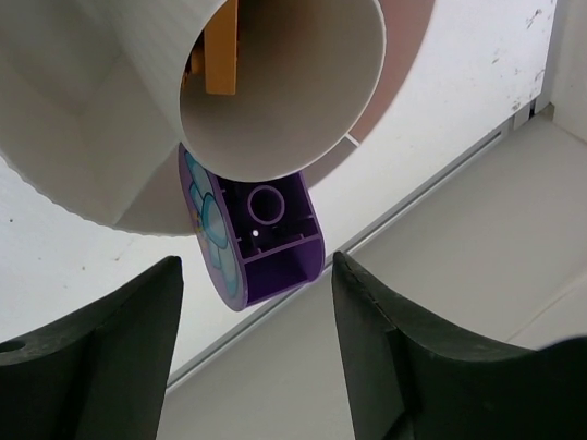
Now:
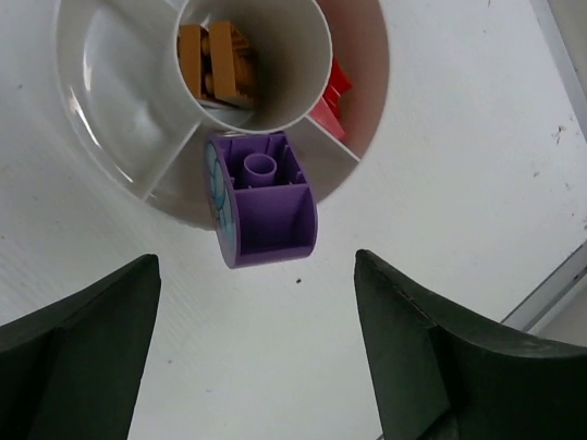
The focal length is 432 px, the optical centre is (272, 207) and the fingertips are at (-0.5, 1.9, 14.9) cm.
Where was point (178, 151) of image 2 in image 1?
[152, 171]
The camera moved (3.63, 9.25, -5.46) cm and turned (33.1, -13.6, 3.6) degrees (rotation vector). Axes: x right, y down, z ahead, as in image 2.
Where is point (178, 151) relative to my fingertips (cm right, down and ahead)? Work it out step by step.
Match in image 1: (152, 171)
Lens distortion: small
Without the rotation = (152, 171) rotated by (-33.1, 13.6, -3.6) degrees = (258, 443)
Shift in y = 443 - 151 = 292 px
Pixels from centre = 443 - 207 = 236 px
Depth = (focal length * move down - pixels from centre * move ahead) / shift = (432 * 9.25 - 236 * (-5.46)) / 292 = (3996 - (-1288.56)) / 292 = 5284.56 / 292 = 18.1 cm
Right of the camera = (x - centre x) * depth / focal length = (178 - 272) * 18.1 / 432 = -3.9 cm
Down from the camera = (y - centre y) * depth / focal length = (151 - 207) * 18.1 / 432 = -2.3 cm
From the fingertips = (right, down, depth) - fingertips = (-3.9, -2.3, 18.1) - (-0.5, 1.9, 14.9) = (-3.4, -4.2, 3.2) cm
If I closed now, would that point be between the fingertips? no
